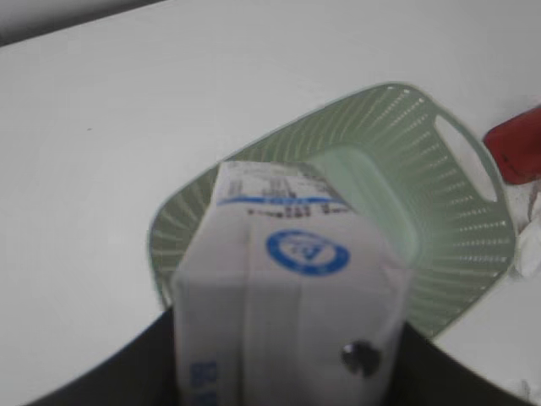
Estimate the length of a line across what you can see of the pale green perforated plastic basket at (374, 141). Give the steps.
Actual size ≈ 16.3 cm
Edges: (313, 112), (496, 278)
Size in pixels = √((496 - 313)² + (278 - 112)²) = 247 px
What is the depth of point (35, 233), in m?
0.304
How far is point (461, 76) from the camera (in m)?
0.387
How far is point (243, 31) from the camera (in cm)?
35.9
